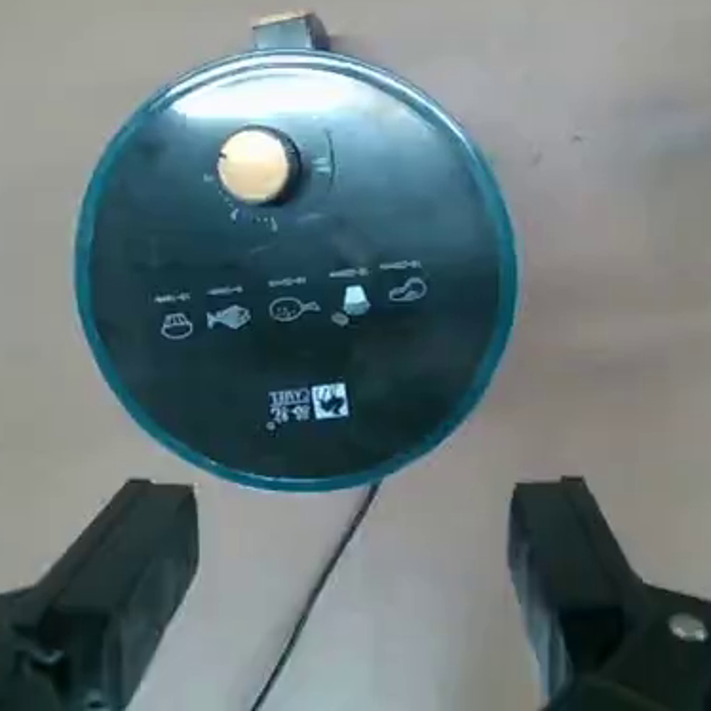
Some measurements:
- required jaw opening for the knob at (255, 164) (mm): 33
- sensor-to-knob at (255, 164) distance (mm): 319
